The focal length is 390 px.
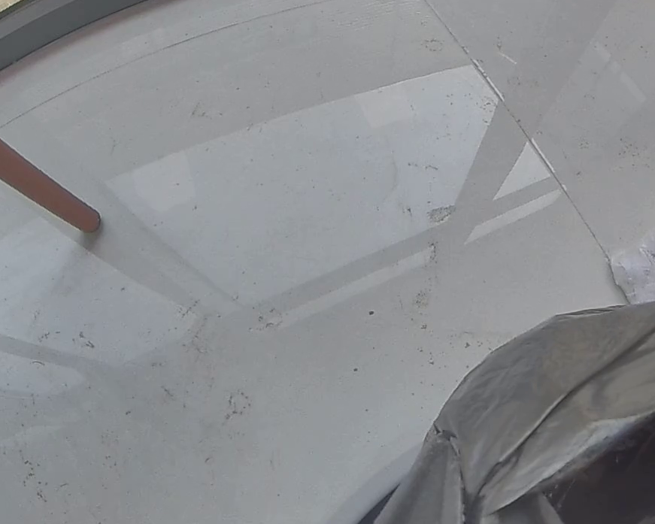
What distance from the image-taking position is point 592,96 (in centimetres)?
45.3

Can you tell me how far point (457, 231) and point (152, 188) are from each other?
0.357m

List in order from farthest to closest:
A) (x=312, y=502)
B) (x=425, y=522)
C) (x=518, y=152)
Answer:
(x=518, y=152) → (x=312, y=502) → (x=425, y=522)

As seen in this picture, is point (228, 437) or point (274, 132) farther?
point (274, 132)

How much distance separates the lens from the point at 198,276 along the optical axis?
420 millimetres

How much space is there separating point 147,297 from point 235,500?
0.714ft

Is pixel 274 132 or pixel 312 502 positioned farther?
pixel 274 132

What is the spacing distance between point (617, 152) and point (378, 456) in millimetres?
491

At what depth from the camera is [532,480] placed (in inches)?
2.31

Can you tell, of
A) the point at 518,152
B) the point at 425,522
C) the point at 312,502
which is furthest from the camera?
the point at 518,152

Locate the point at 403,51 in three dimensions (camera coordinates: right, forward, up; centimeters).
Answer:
(9.3, 49.9, 29.7)

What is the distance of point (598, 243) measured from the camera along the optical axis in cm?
38.5

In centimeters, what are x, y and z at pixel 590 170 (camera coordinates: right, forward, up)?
(33.6, 41.6, 12.0)

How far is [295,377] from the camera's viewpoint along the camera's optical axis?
0.379 m

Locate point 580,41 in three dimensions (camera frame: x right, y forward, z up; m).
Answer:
(0.401, 0.492, 0.377)

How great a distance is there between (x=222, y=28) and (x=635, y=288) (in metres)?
0.661

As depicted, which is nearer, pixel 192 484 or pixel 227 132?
pixel 192 484

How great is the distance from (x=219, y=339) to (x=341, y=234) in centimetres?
16.4

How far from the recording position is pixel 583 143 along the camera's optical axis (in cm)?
42.9

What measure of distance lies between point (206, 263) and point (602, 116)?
1.838 ft

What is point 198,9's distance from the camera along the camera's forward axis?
21.93 inches

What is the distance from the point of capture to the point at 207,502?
35.0 cm

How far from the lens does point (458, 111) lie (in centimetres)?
45.9
